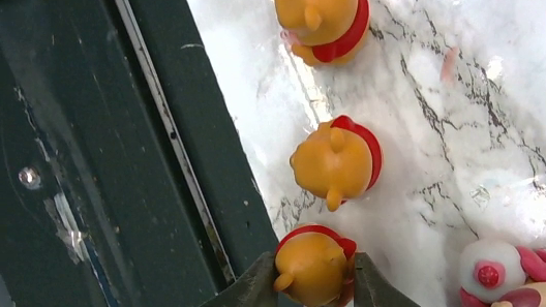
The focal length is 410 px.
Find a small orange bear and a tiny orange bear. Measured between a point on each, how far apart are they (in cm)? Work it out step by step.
Small orange bear: at (337, 161), depth ≈ 12.2 cm
Tiny orange bear: at (322, 6), depth ≈ 12.0 cm
Gap across the image ≈ 4.6 cm
Depth gap = 12.2 − 12.0 = 0.2 cm
Straight-line distance = √(gap across the image² + depth gap²) = √(4.6² + 0.2²) = 4.6 cm
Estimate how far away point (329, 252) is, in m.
0.137
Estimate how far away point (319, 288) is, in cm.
13.6
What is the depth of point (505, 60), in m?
0.147
